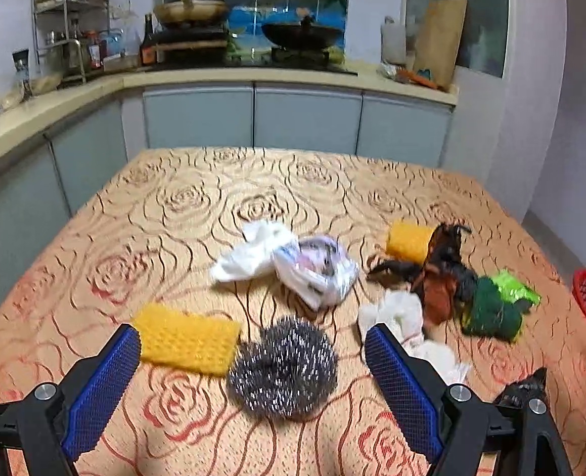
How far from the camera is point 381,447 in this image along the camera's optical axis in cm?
15.5

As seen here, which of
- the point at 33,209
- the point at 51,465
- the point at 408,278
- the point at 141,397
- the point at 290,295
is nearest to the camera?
the point at 51,465

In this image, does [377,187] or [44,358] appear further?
[377,187]

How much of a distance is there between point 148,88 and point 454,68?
3.601ft

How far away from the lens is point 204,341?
192mm

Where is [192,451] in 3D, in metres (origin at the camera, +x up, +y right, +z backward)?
(-0.123, -0.053, -0.142)

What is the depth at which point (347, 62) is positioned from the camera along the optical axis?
1366 mm

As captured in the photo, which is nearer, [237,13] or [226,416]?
[226,416]

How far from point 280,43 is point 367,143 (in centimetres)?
50.5

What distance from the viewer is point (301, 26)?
35.10 inches

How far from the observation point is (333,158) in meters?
0.523

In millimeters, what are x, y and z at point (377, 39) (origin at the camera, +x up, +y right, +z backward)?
(995, 463, -1312)

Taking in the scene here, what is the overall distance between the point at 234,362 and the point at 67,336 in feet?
0.464

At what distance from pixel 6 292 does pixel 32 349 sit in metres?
0.320

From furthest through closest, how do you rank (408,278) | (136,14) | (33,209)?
(136,14) → (33,209) → (408,278)

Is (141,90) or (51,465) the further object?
(141,90)

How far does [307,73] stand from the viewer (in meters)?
0.897

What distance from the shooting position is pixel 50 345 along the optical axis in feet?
0.580

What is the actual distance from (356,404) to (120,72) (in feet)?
4.249

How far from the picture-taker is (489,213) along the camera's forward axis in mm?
434

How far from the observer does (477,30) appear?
0.776 meters

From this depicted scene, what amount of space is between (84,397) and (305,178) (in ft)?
1.366

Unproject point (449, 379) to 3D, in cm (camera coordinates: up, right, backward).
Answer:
(-8.9, 10.5, -17.0)
